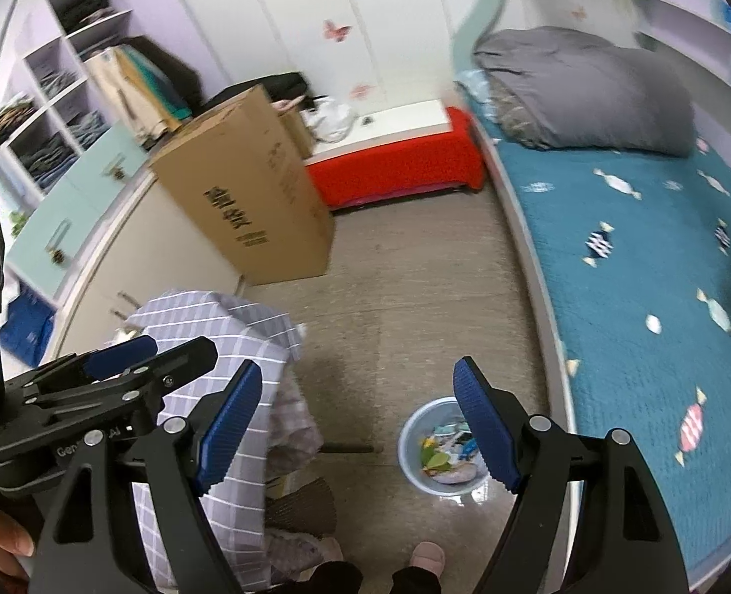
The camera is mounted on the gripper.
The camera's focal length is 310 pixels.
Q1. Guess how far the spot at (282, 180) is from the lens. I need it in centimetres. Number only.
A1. 108.7

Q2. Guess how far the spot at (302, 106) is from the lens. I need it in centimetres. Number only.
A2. 121.2

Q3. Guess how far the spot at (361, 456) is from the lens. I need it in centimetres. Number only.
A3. 91.9

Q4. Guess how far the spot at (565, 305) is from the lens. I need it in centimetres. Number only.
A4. 55.7

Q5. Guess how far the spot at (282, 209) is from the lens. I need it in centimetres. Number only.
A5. 111.1

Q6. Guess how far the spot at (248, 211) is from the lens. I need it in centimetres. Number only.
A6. 111.1

